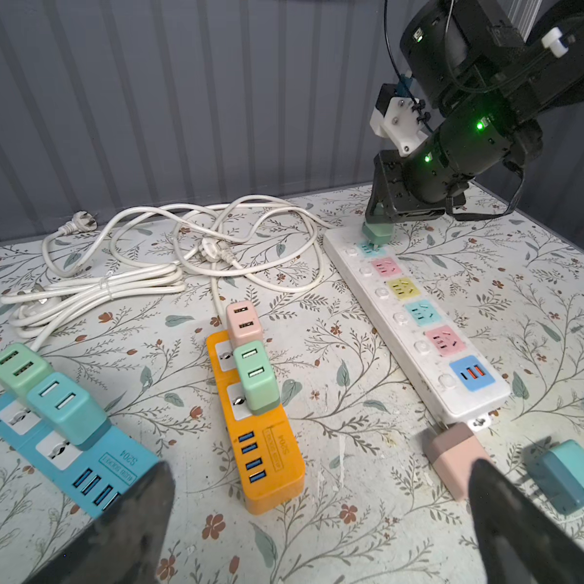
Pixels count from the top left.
Input: Give me a length estimate for the white power strip. Answer in centimetres.
Output: 30.9cm
Input: So how far away from us is the white power strip in this picture, in centimetres?
Output: 32.6cm
